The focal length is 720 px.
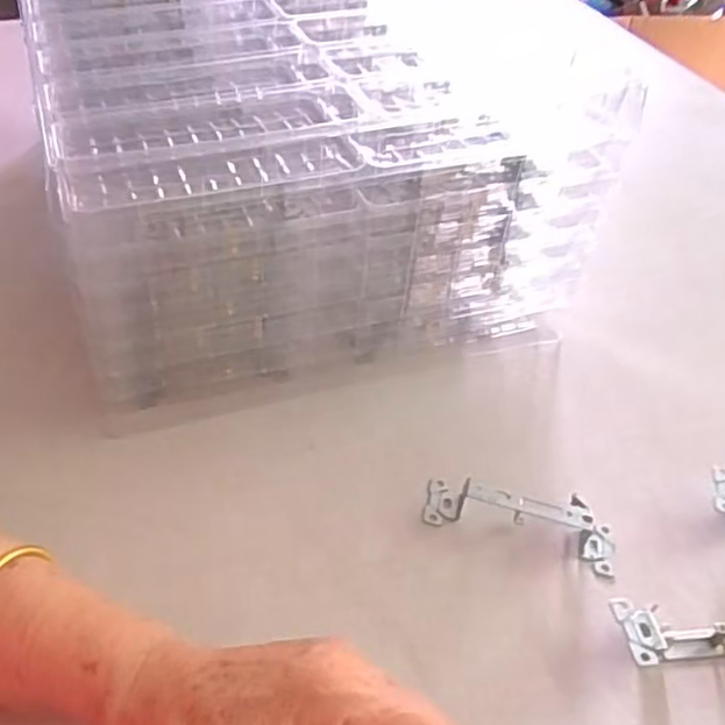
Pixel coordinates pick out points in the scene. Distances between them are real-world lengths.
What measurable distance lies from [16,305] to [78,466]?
7.09 inches

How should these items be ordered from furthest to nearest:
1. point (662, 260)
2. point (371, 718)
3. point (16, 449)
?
point (662, 260) > point (16, 449) > point (371, 718)

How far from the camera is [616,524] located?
449 mm

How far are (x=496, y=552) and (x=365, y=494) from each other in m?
0.08

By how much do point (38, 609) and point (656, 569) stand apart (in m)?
0.33

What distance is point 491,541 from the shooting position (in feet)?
1.41

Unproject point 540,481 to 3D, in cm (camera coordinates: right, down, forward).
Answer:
(10.9, 7.4, 46.9)

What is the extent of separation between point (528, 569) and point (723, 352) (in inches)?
10.58

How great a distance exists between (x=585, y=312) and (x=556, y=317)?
29 millimetres

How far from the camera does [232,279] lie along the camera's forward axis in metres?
0.41

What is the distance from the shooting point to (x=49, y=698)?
28.2cm

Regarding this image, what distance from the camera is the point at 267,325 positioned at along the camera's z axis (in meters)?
0.44

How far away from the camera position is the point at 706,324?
0.60 metres

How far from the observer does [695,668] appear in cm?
38.8

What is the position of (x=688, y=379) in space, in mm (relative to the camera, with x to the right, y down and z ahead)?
(233, 12, 557)

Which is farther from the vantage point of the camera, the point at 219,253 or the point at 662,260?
the point at 662,260

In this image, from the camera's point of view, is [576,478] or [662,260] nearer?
[576,478]

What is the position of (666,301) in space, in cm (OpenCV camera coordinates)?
(24.2, -5.0, 61.6)

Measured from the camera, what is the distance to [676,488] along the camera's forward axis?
477 millimetres

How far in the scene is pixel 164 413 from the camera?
1.532 ft

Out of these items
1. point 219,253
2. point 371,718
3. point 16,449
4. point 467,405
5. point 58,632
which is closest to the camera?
point 371,718

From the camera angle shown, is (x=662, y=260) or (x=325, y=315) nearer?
(x=325, y=315)

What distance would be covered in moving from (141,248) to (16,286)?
0.24 m
